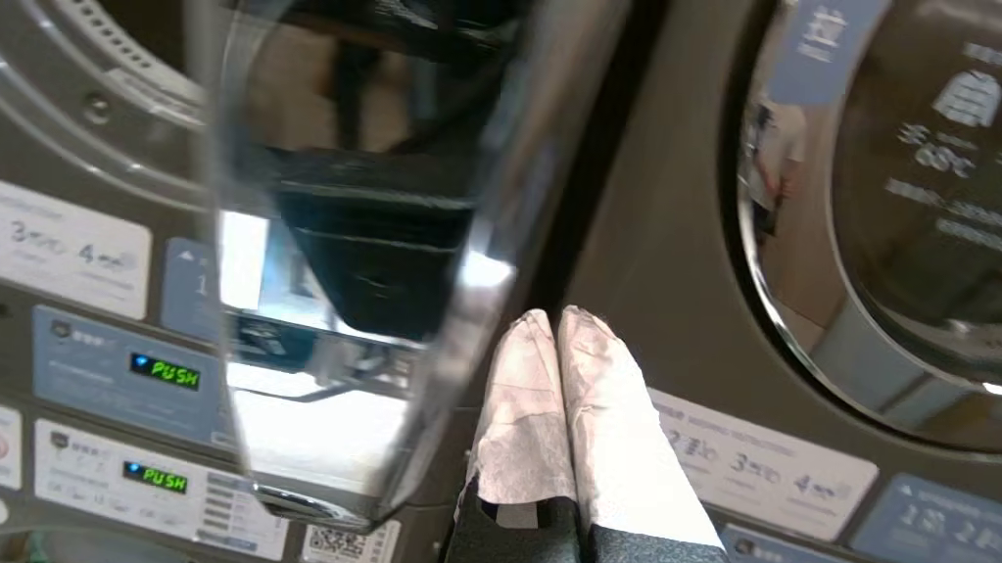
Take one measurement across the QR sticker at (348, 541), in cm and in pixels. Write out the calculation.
True size: about 10.3 cm
Edges: (305, 533), (394, 550)
Size in the image = sqrt((394 - 305)^2 + (550 - 533)^2) = 91 px
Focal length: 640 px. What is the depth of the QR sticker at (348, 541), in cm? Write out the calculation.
Depth = focal length * true size / size in the image = 640 * 10.3 / 91 = 72.4 cm
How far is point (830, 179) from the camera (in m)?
0.51
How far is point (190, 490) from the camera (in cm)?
70.1
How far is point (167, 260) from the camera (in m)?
0.59
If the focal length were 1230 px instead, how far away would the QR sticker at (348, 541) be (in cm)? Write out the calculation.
Depth = focal length * true size / size in the image = 1230 * 10.3 / 91 = 139.2 cm
